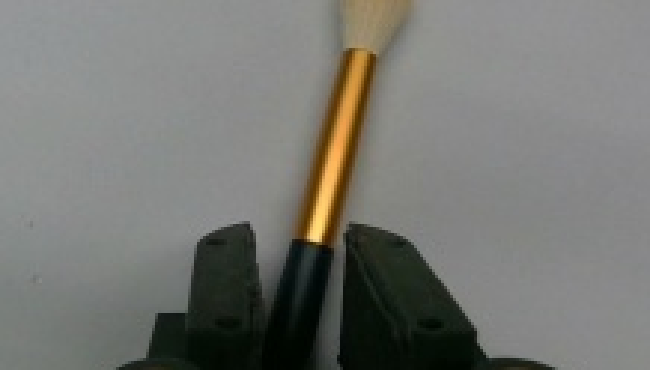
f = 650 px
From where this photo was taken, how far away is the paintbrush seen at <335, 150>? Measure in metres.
approx. 0.116 m
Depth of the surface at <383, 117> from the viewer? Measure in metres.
approx. 0.120 m
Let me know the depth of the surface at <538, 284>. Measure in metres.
approx. 0.117 m
